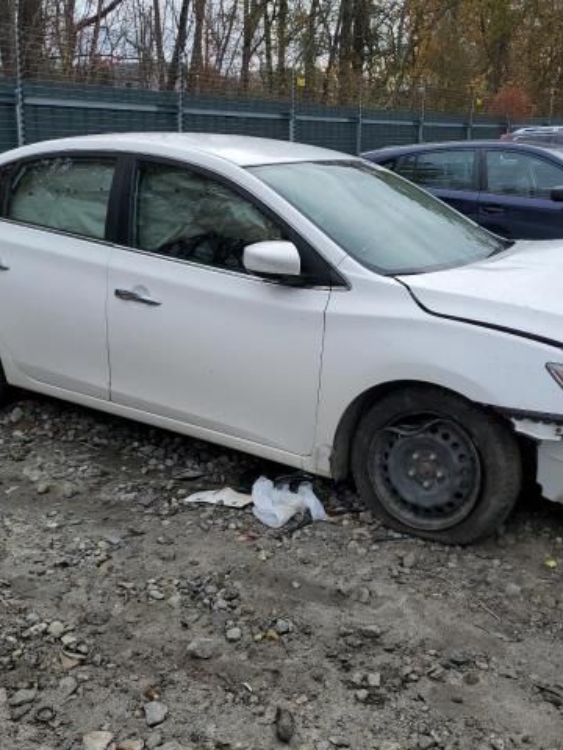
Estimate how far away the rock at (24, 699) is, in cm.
267.3
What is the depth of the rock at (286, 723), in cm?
257.3
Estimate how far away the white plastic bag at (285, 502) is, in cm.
387.5
